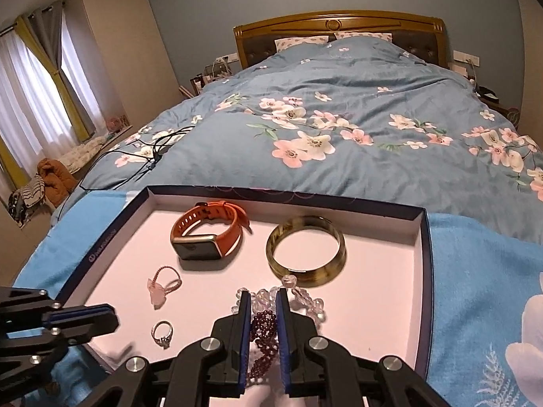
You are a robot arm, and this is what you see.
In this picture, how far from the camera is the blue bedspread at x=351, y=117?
60.5 cm
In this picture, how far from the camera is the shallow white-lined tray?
14.5 cm
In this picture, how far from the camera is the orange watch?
19.5 cm
